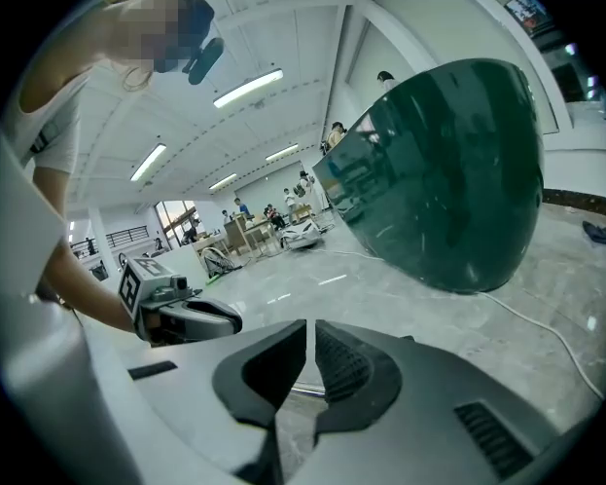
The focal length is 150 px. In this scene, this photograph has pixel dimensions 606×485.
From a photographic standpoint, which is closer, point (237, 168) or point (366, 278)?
point (366, 278)

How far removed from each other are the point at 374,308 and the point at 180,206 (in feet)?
25.234

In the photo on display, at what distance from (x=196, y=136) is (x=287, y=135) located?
2886mm

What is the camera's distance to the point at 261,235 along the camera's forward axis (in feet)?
12.192

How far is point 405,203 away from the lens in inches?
12.74

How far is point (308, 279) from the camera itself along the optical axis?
81.4 centimetres

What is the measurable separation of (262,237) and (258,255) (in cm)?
162.9

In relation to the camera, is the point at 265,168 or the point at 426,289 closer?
the point at 426,289

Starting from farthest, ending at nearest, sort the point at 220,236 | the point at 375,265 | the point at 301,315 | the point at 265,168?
the point at 265,168
the point at 220,236
the point at 375,265
the point at 301,315

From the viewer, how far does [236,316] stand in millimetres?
175

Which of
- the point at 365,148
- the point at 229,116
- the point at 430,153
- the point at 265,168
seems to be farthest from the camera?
the point at 265,168

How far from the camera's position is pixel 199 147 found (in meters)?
2.950

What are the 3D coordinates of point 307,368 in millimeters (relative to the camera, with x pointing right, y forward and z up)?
(10, 312, -329)

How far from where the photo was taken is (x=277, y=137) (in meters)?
4.312

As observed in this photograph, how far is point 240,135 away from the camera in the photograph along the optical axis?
11.052 ft

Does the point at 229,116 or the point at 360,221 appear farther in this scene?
the point at 229,116

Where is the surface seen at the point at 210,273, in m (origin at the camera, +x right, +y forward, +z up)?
(-1.312, 1.870, -0.431)

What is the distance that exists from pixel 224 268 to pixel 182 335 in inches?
80.82

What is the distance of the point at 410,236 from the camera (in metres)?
0.367

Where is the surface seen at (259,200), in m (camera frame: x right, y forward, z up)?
(-1.855, 5.963, 1.792)

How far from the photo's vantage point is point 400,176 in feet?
0.953

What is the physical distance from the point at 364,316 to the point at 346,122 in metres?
3.926

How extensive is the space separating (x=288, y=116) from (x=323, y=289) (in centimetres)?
460.6
